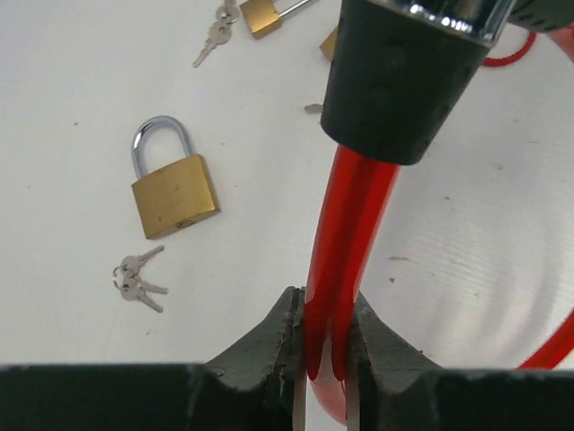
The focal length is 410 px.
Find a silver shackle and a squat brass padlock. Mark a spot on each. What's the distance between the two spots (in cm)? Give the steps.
Silver shackle: pixel (156, 122), depth ~ 35.3 cm
Squat brass padlock: pixel (174, 196), depth ~ 33.0 cm
Gap in the image plane ~ 7.2 cm
Depth gap = 35.3 - 33.0 = 2.3 cm
Straight-line distance = sqrt(gap in the image plane**2 + depth gap**2) = sqrt(7.2**2 + 2.3**2) = 7.6 cm
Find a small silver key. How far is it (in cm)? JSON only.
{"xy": [218, 31], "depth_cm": 35.2}
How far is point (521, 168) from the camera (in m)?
0.293
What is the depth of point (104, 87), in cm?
37.2
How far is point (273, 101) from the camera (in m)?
0.336
